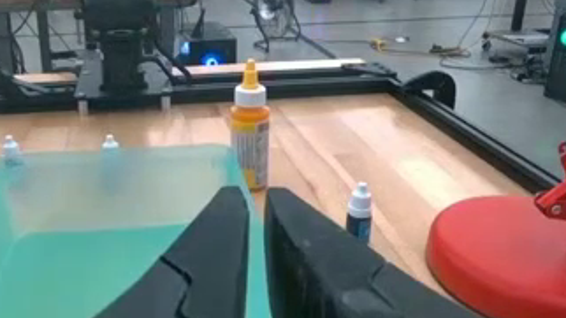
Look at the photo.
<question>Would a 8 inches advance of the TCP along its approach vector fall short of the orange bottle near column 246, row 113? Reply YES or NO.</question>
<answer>YES</answer>
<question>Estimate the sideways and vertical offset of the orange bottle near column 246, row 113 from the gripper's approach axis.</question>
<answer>1.2 inches to the right / 4.1 inches down</answer>
